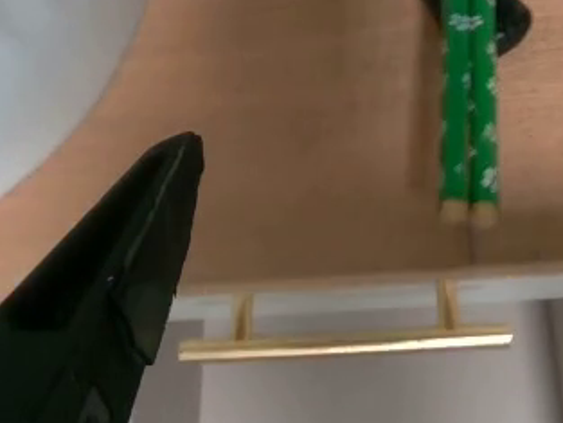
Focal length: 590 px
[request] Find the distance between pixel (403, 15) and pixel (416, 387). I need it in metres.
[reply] ~0.430 meters
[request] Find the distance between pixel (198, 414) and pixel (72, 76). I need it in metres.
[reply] ~0.440 meters
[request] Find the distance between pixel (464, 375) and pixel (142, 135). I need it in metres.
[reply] ~0.432 meters
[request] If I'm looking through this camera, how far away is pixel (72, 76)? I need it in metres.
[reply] ~0.164 meters
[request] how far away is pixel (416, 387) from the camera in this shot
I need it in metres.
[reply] ~0.527 meters
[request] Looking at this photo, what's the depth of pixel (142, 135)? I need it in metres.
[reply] ~0.176 meters
